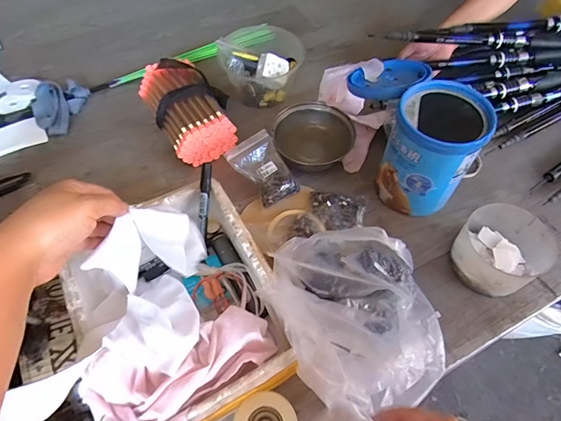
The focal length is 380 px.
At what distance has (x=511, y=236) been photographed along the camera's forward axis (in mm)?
571

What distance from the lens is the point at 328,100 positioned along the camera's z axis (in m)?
0.668

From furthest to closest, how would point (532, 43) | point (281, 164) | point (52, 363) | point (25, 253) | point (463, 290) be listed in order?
point (532, 43) → point (281, 164) → point (463, 290) → point (52, 363) → point (25, 253)

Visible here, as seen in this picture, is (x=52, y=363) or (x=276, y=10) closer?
(x=52, y=363)

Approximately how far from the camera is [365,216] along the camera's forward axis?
614 millimetres

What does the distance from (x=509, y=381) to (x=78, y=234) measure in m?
1.395

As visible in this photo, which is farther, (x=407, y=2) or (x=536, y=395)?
(x=536, y=395)

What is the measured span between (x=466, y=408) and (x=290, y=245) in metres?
1.049

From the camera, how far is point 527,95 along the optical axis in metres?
0.716

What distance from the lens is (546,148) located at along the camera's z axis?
27.51 inches

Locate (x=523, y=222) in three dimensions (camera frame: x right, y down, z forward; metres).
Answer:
(0.353, 0.017, 0.546)

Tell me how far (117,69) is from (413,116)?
2.198 feet

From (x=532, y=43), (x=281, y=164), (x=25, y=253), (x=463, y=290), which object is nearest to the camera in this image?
(x=25, y=253)

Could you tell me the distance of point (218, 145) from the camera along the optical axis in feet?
2.202

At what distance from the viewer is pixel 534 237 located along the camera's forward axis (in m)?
0.546

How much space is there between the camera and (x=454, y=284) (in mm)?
554

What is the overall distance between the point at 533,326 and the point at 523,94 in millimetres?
636

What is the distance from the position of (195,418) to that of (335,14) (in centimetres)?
88.7

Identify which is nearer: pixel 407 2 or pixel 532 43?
pixel 532 43

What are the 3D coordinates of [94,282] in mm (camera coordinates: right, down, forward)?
(-258, 100, 522)

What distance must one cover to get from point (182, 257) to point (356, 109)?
47.4cm

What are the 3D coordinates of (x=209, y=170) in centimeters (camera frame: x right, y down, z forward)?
(-9.9, -5.5, 52.5)

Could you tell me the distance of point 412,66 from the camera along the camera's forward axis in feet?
2.022
